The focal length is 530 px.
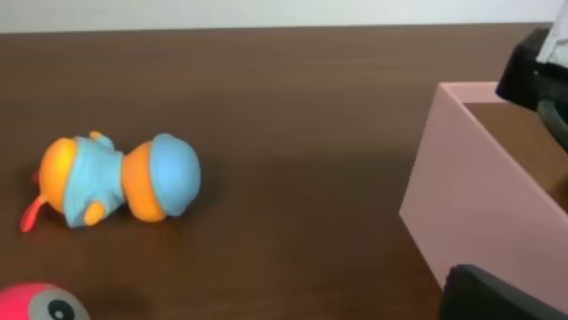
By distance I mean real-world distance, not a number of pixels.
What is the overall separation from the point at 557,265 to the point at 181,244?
0.655 ft

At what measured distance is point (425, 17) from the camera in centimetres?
68.2

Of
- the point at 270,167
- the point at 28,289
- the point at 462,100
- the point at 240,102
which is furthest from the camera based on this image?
the point at 240,102

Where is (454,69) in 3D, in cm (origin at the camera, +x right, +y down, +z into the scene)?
(17.6, -9.7, 58.6)

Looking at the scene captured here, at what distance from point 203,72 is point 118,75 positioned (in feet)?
0.279

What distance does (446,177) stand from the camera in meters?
0.309

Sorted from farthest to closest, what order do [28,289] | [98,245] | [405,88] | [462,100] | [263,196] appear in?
[405,88] → [263,196] → [98,245] → [462,100] → [28,289]

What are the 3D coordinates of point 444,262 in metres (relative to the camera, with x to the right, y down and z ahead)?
(0.087, 0.056, 0.320)

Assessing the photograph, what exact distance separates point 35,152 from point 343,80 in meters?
0.300

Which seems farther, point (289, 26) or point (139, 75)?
point (289, 26)

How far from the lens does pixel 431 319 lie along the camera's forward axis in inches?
12.54

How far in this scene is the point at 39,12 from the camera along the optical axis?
0.553 m

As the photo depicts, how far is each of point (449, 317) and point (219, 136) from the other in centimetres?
34.7

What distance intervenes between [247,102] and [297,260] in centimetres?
19.1

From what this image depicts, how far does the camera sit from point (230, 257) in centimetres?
33.3

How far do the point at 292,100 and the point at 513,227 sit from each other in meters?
0.271

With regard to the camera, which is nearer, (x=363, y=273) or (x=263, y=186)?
(x=363, y=273)

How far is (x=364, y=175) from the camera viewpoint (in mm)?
417

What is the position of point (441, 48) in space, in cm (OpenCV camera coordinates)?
(17.5, -12.8, 62.8)

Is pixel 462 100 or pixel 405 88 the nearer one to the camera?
pixel 462 100

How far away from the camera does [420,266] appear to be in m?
0.350

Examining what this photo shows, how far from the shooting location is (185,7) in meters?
0.595

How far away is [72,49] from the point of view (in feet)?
1.762
